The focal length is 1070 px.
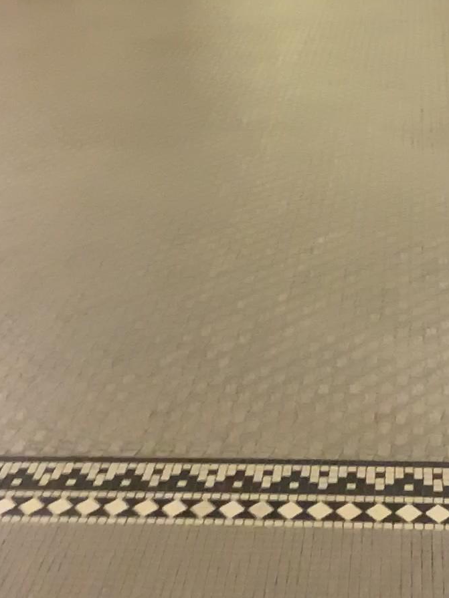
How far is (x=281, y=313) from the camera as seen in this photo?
120 inches

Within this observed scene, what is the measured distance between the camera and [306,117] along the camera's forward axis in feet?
14.7

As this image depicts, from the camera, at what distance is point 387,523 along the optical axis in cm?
224

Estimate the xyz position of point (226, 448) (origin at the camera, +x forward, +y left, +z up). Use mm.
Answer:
(2515, -6, -343)

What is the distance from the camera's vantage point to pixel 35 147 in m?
4.44

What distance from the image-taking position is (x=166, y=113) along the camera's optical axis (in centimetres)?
468

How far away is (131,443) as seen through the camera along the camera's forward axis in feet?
8.44

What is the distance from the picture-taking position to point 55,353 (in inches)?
117

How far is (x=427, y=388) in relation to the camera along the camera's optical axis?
2.65m

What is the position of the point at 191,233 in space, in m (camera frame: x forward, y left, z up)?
(3.60, 0.11, 0.22)

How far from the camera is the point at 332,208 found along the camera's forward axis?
367cm
